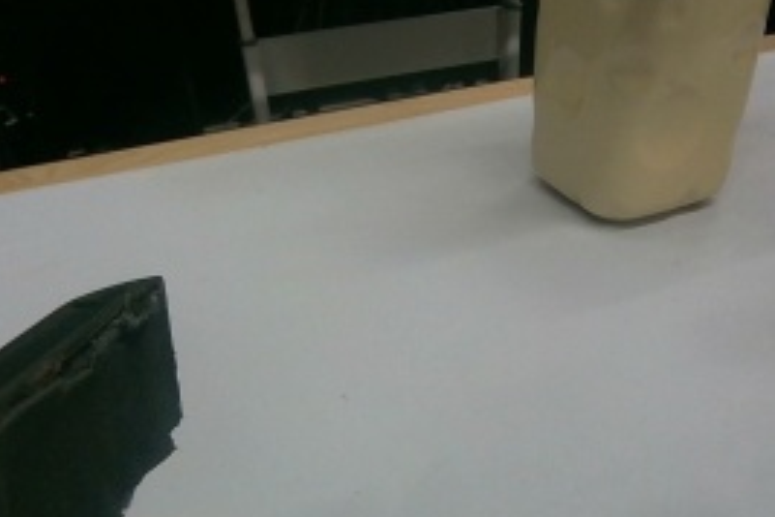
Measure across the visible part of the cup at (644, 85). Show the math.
True span ≈ 9.8 cm
Opposite edges: (535, 77), (746, 94)
Span in the image = √((746 − 535)² + (94 − 77)²) = 212 px
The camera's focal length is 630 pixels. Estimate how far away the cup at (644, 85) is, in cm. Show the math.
Depth = focal length × true span / span in the image = 630 × 9.8 / 212 = 29.1 cm
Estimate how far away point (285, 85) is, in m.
1.714
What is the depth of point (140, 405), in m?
0.080
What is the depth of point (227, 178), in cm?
38.0
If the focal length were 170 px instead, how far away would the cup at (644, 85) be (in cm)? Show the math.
Depth = focal length × true span / span in the image = 170 × 9.8 / 212 = 7.9 cm
